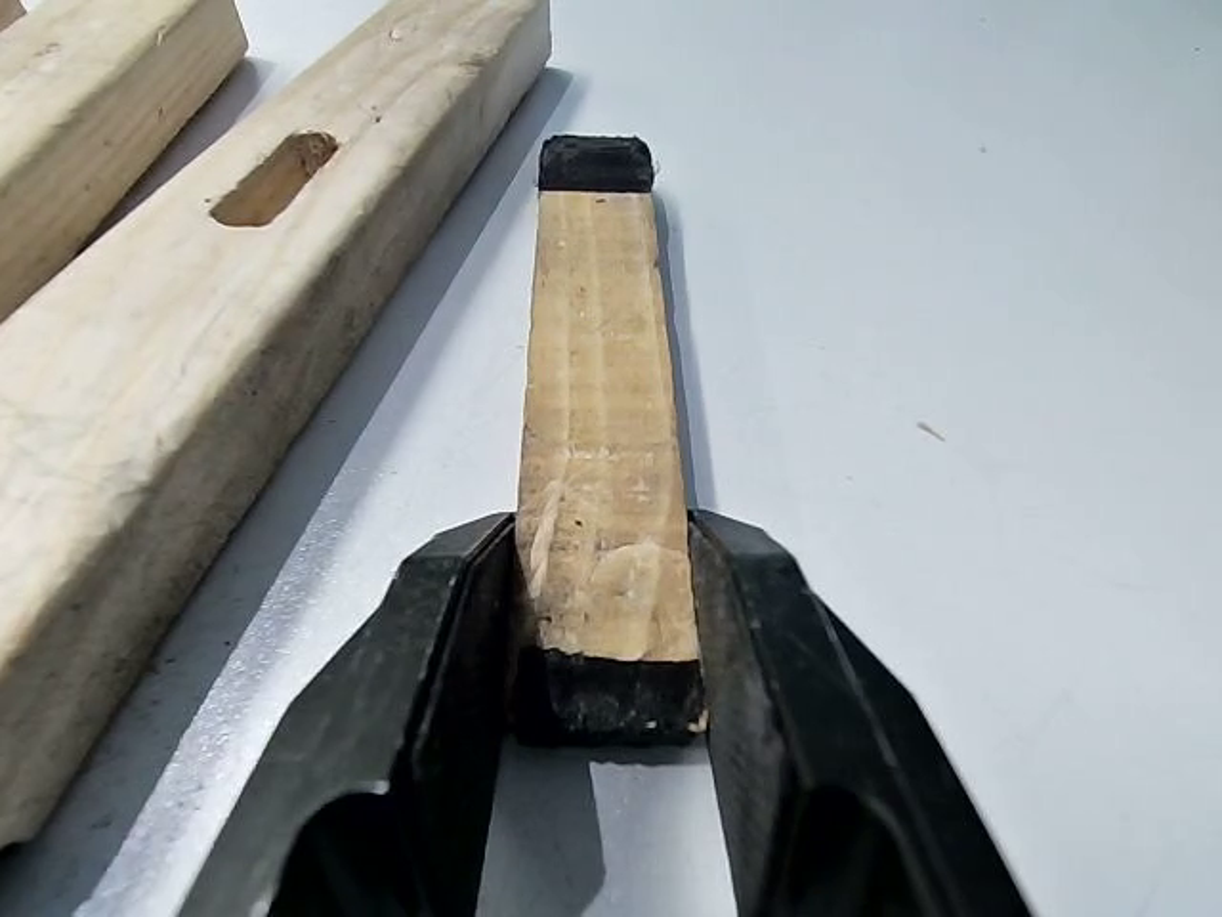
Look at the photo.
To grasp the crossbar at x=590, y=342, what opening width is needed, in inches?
1.1in

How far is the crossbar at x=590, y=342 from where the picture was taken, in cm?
11.8cm

